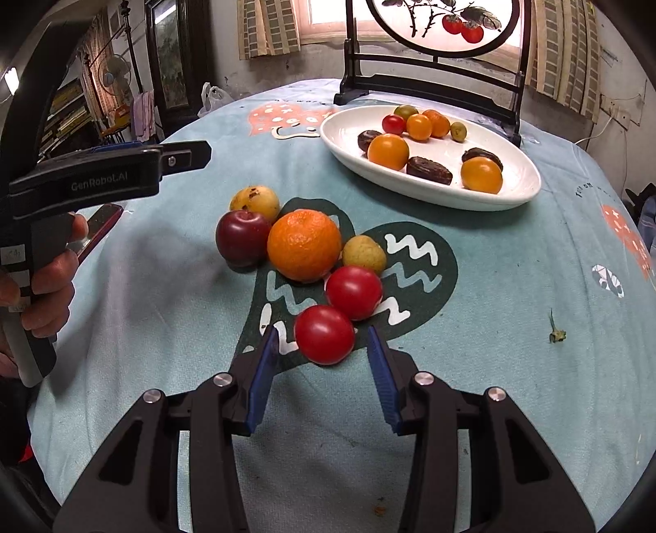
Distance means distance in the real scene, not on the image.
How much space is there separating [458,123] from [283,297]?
0.328 meters

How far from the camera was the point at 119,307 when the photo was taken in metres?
0.150

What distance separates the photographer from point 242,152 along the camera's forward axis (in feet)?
0.939

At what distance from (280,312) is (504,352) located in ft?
0.453

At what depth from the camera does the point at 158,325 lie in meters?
0.142

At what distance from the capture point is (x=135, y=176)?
2.96 inches

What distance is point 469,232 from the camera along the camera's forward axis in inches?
7.05

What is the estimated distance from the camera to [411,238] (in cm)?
17.5

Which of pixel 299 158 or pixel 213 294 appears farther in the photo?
pixel 299 158

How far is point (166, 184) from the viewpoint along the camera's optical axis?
26.4 cm

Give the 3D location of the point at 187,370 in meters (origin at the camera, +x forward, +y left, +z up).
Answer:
(0.123, 0.080, -0.060)

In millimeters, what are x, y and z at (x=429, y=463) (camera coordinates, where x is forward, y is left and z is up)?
(42, -24, -45)

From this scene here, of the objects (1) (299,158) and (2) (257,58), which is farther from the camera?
(2) (257,58)

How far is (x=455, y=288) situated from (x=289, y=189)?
0.537 feet

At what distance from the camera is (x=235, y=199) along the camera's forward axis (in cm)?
18.2

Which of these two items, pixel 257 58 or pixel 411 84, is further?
pixel 257 58
